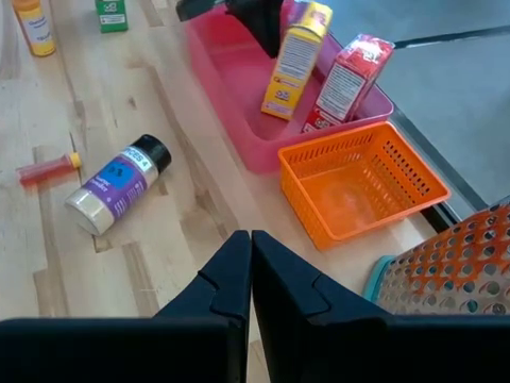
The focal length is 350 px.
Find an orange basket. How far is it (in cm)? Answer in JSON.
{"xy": [359, 181], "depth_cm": 42.3}
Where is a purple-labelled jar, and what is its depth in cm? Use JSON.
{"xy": [100, 202], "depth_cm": 31.8}
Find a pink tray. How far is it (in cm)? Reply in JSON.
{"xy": [232, 64], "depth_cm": 52.6}
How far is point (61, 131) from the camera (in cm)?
41.7
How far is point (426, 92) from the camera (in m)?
1.999
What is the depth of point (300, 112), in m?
0.480
